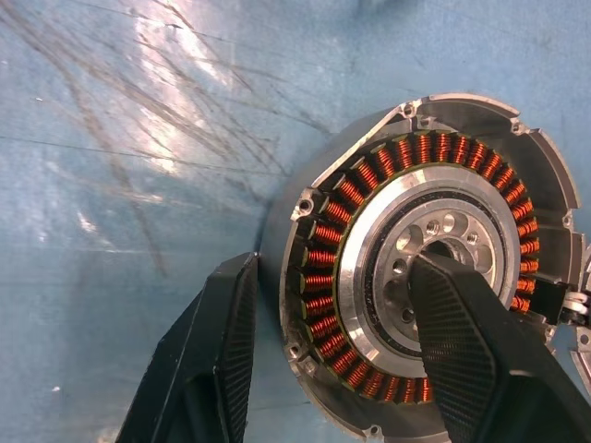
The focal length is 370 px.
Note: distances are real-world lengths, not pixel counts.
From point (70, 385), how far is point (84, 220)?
0.043m

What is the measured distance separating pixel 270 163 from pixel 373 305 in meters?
0.051

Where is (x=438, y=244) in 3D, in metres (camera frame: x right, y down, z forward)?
(0.043, 0.006, 0.105)

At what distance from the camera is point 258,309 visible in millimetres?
112

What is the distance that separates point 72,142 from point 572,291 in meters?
0.154

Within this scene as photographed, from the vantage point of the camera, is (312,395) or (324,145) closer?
(312,395)

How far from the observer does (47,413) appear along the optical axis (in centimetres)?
9.1

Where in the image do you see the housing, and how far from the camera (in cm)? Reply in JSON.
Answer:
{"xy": [376, 228], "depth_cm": 9.5}

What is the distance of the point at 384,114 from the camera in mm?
98

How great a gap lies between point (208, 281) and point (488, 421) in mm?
59

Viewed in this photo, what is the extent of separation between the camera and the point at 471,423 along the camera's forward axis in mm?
68

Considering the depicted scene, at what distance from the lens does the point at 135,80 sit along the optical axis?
98 mm

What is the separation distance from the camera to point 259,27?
0.110 m

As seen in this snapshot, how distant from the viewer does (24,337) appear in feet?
0.294

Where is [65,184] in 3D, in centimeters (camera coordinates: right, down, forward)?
(-5.7, -1.0, 9.3)

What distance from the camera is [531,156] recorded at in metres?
0.111

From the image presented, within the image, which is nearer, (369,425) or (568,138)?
(369,425)

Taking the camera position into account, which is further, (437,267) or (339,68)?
(339,68)
